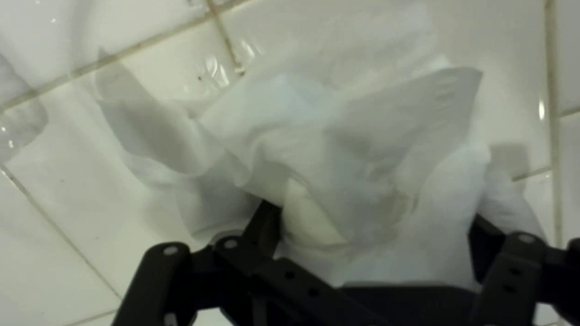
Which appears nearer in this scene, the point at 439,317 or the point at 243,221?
the point at 439,317

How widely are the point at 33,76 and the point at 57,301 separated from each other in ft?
0.406

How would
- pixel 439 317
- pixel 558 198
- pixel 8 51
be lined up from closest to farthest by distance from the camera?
pixel 439 317, pixel 8 51, pixel 558 198

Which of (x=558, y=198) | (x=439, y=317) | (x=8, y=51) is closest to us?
(x=439, y=317)

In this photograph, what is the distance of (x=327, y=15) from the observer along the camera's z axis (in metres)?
0.120

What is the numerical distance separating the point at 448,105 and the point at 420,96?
0.012m

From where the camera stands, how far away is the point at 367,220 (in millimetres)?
136

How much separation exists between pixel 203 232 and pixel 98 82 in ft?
0.244

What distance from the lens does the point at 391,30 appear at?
123 millimetres

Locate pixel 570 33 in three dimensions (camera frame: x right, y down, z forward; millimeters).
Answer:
(103, -48, 124)

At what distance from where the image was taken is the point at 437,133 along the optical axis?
0.129 metres

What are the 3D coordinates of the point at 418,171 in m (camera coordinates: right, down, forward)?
(0.050, 0.003, 0.132)

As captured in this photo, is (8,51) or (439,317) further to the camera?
(8,51)

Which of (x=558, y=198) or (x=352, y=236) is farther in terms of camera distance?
(x=558, y=198)

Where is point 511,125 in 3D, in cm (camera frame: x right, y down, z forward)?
(9.2, -1.6, 14.0)

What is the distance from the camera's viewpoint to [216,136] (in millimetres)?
135

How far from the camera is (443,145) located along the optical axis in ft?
0.425

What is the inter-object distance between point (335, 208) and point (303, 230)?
16 millimetres

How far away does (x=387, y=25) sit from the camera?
4.81 inches

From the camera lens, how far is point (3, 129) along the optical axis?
0.137 m

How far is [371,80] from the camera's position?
0.129 metres

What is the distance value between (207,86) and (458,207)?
0.348 feet

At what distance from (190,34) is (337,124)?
63mm
